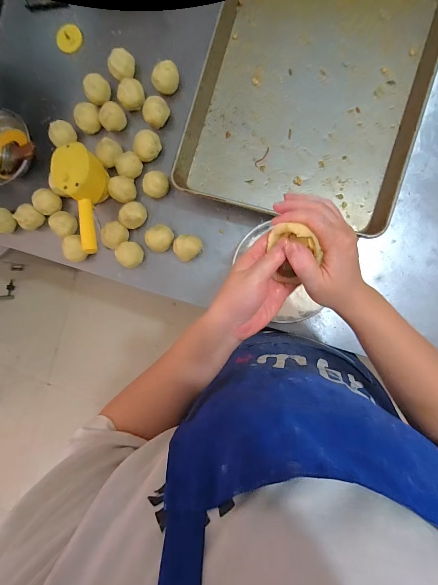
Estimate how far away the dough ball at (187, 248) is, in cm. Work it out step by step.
Edge pixels: (172, 248), (203, 248)
True span ≈ 6.3 cm
Span in pixels = 203 - 172 = 31 px
Focal length ≈ 280 px
Distance from the camera = focal length * true span / span in pixels = 280 * 6.3 / 31 = 56.9 cm
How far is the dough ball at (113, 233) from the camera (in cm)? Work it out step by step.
Edge pixels: (103, 244), (126, 228)
True span ≈ 6.2 cm
Span in pixels = sqrt((126 - 103)^2 + (244 - 228)^2) = 28 px
Distance from the camera = focal length * true span / span in pixels = 280 * 6.2 / 28 = 62.0 cm
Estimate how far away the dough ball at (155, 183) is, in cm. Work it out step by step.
Edge pixels: (156, 170), (156, 199)
True span ≈ 6.1 cm
Span in pixels = 199 - 170 = 29 px
Distance from the camera = focal length * true span / span in pixels = 280 * 6.1 / 29 = 58.9 cm
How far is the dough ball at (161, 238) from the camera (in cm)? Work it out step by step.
Edge pixels: (144, 238), (174, 238)
True span ≈ 6.5 cm
Span in pixels = 174 - 144 = 30 px
Distance from the camera = focal length * true span / span in pixels = 280 * 6.5 / 30 = 60.7 cm
